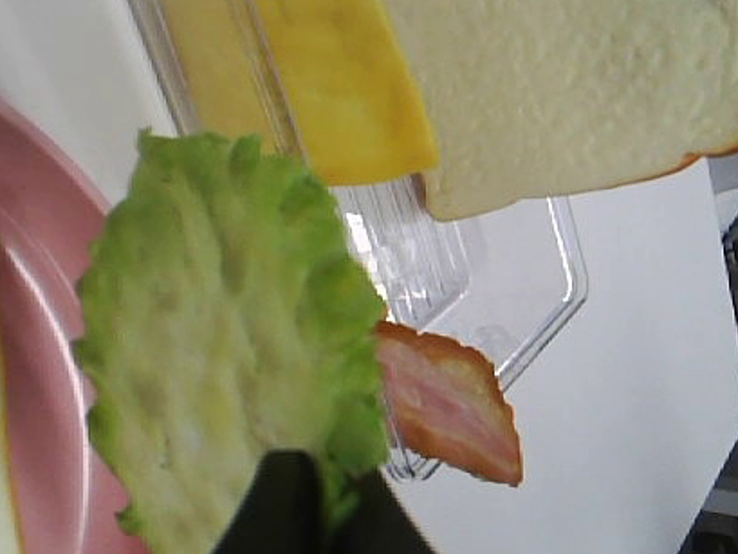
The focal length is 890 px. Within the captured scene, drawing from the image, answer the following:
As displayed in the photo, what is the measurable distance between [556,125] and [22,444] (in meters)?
0.204

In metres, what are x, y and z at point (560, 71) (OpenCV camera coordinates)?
(0.064, -0.070, 0.307)

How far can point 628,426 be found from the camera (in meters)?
0.515

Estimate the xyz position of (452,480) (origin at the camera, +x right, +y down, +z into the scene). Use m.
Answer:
(0.035, 0.087, 0.381)

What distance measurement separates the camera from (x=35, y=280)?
0.217m

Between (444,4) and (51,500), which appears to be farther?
(444,4)

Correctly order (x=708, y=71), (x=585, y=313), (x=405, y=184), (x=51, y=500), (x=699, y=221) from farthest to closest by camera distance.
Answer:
(x=699, y=221)
(x=585, y=313)
(x=405, y=184)
(x=708, y=71)
(x=51, y=500)

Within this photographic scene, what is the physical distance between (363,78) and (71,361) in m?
0.103

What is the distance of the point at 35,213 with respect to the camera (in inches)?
8.20

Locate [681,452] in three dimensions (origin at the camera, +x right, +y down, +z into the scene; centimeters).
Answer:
(19.3, 10.9, 57.1)

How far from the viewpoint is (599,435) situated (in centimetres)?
48.8

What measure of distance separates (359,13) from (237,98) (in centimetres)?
5.3

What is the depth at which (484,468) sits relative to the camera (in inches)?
9.53

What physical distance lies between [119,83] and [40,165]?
0.063 meters

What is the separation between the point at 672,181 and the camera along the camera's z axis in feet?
1.859

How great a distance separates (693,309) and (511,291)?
0.247m

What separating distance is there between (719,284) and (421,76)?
0.372 m

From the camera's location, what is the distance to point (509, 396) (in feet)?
1.376

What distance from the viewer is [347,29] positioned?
213mm

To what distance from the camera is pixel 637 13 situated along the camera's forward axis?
290 millimetres

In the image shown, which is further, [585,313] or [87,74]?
[585,313]

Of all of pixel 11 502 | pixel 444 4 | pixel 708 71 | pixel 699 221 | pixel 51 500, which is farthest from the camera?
pixel 699 221

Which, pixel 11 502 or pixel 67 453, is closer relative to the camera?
pixel 11 502
